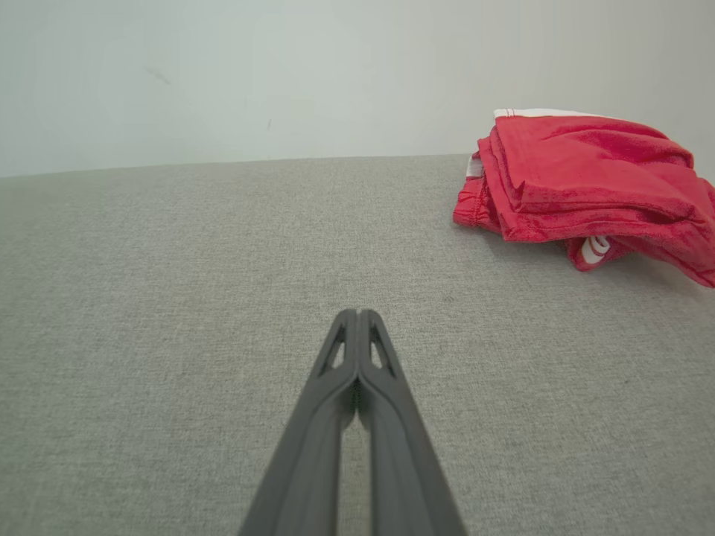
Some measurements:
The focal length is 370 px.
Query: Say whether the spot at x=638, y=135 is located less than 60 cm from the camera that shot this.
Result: yes
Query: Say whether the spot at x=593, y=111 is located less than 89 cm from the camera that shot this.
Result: yes
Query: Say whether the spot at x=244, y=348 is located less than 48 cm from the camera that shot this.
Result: yes
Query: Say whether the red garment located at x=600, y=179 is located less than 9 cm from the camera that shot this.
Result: no
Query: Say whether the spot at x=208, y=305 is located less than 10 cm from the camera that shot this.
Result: no
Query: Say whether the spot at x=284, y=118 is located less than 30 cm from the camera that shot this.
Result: no
